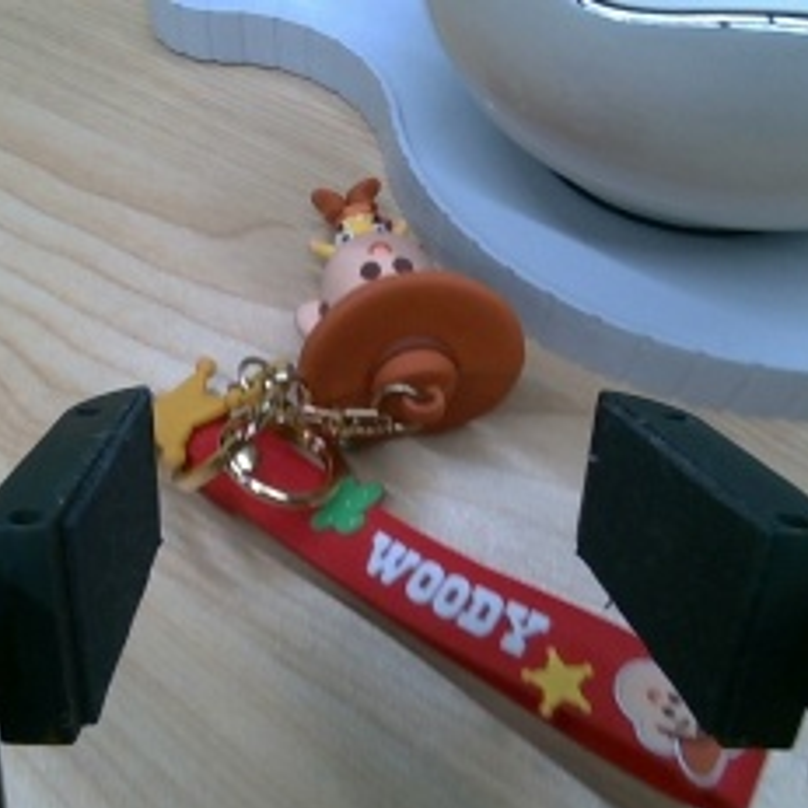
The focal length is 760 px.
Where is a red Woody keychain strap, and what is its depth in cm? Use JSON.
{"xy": [543, 652], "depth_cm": 11.8}
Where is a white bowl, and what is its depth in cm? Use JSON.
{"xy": [799, 113], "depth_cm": 10.7}
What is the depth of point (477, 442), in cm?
15.0
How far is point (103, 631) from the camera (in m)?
0.078
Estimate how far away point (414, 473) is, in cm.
14.7
